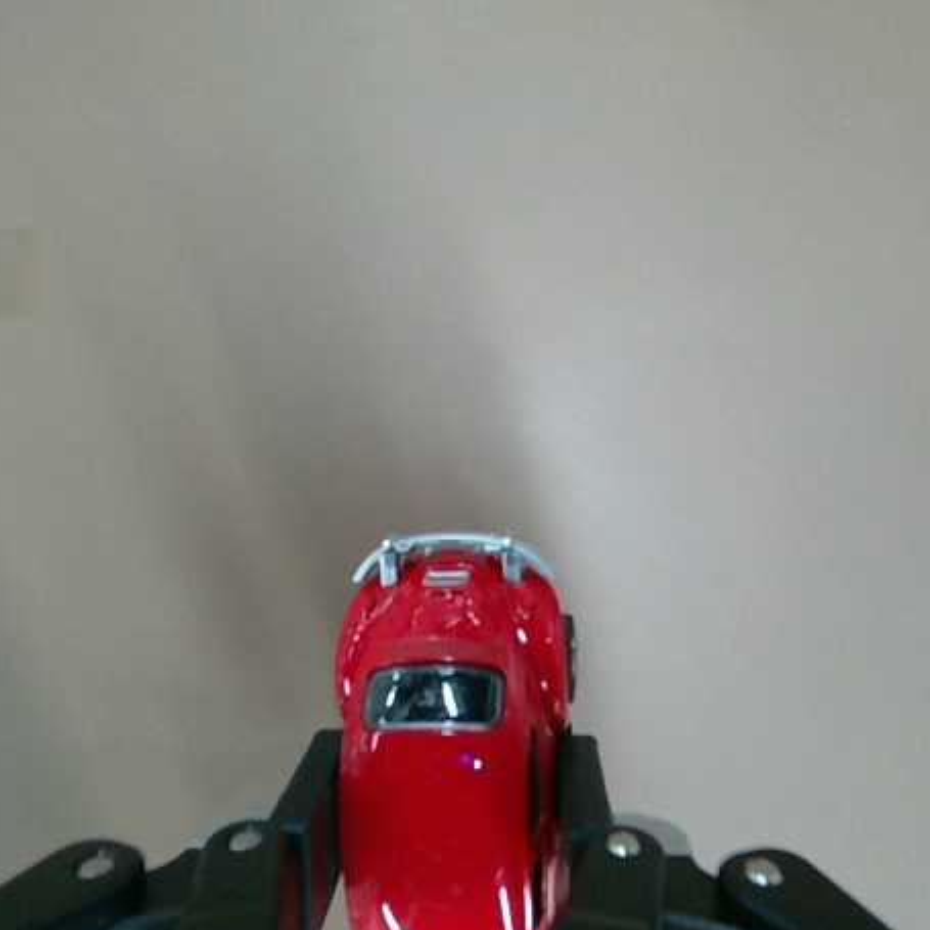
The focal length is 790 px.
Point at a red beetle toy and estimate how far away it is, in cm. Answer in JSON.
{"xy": [448, 787], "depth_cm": 13.5}
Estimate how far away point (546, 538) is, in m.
0.260
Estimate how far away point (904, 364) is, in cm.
26.1
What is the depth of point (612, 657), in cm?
26.4
